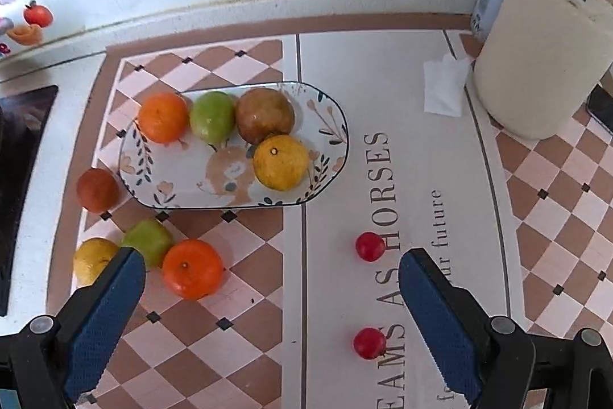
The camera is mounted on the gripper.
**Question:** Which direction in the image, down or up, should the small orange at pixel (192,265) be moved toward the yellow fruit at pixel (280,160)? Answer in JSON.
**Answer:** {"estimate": "up"}

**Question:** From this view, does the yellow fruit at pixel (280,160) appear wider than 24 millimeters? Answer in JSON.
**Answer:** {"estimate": true}

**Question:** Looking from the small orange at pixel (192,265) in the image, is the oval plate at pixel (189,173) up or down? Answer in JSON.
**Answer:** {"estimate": "up"}

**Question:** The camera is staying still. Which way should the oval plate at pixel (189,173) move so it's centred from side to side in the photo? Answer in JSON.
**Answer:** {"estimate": "right"}

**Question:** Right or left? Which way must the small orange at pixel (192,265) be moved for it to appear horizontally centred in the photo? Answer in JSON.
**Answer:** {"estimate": "right"}

